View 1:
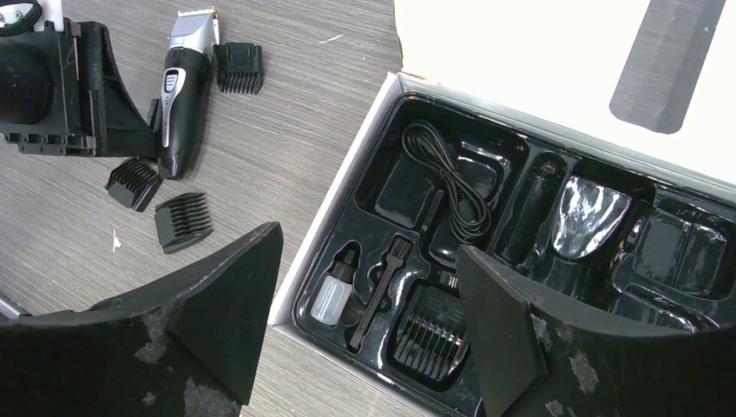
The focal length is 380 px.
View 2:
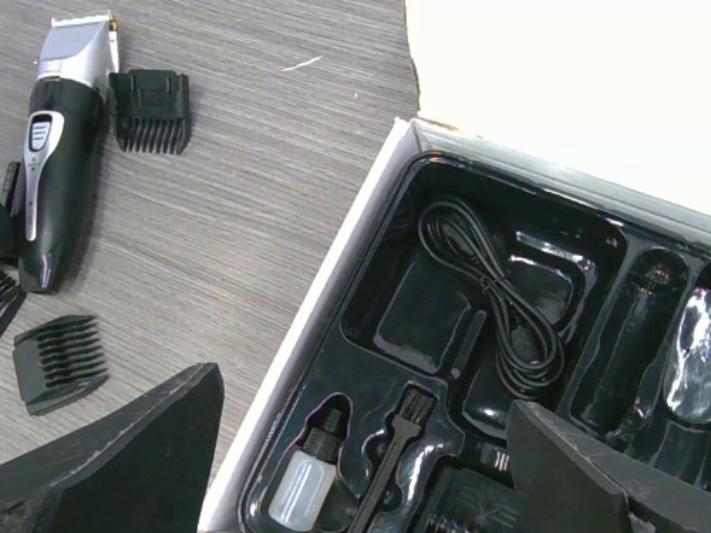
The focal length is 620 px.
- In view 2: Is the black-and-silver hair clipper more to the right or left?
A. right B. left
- B.
